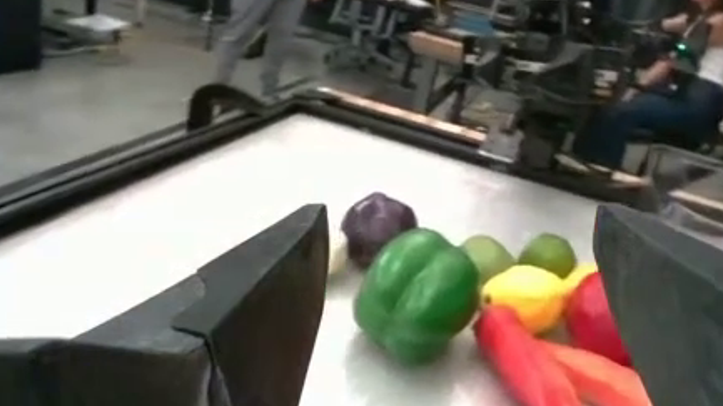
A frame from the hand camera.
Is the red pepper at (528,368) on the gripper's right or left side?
right
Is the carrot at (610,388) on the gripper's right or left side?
right
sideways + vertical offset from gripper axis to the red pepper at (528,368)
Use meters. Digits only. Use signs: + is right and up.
(0.059, -0.188)
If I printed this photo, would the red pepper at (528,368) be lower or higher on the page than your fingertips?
lower
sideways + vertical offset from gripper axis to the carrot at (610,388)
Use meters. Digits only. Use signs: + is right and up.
(0.115, -0.211)
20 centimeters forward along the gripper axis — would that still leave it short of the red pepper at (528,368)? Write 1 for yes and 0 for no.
0
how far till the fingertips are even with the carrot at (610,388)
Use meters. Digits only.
0.170
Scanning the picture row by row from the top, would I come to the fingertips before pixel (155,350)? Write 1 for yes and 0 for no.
1
